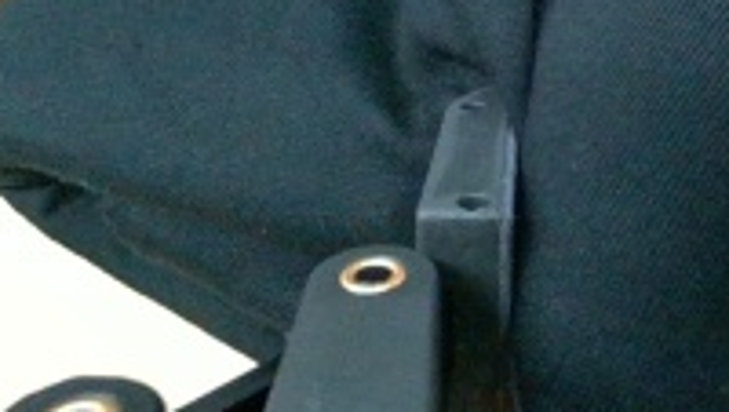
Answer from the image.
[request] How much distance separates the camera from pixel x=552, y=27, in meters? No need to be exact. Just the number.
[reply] 0.08
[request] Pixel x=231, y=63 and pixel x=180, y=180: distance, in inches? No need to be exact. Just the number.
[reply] 1
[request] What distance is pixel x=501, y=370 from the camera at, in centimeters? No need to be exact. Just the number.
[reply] 8
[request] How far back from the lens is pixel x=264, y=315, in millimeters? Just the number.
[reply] 130
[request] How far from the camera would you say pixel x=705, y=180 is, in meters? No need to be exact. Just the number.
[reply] 0.07
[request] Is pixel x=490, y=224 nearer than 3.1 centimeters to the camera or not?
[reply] no
